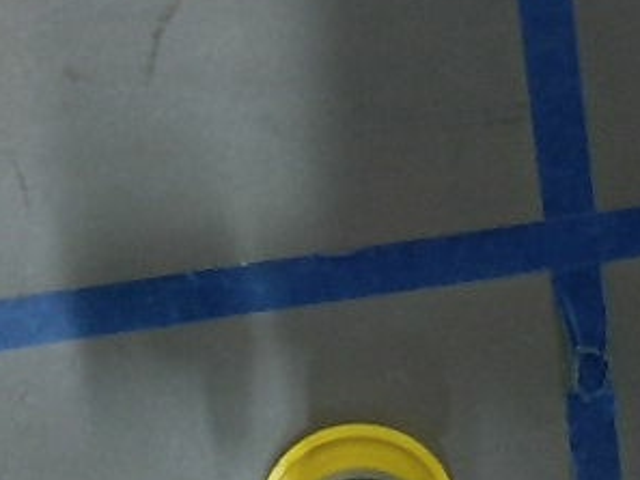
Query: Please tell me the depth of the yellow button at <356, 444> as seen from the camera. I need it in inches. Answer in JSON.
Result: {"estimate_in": 7.4}
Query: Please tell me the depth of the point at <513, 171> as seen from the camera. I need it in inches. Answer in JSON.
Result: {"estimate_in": 7.0}
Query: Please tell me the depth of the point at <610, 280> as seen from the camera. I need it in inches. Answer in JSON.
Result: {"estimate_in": 7.2}
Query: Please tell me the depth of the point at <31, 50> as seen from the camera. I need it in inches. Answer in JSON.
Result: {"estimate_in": 6.9}
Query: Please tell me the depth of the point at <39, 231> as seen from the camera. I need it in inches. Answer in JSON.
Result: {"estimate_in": 7.2}
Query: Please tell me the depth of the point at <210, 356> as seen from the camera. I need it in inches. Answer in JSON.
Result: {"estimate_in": 7.4}
